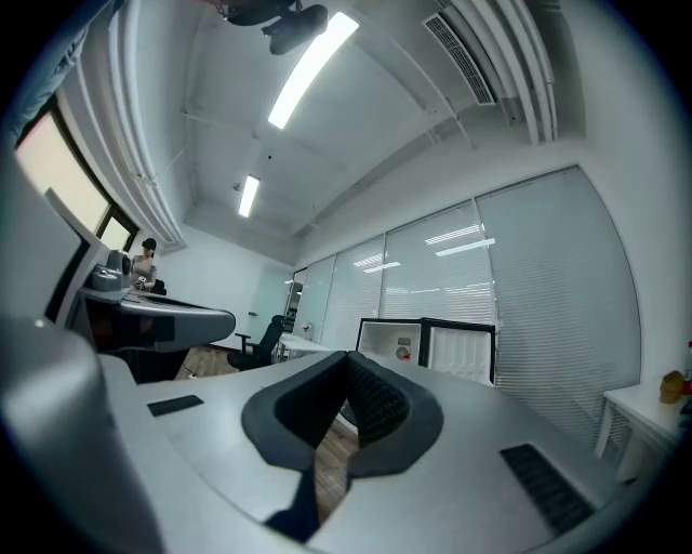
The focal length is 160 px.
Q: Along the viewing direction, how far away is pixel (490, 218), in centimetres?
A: Roughly 109 centimeters
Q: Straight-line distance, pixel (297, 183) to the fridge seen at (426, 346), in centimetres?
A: Roughly 316 centimeters
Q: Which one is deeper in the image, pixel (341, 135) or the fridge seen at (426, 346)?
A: Pixel (341, 135)
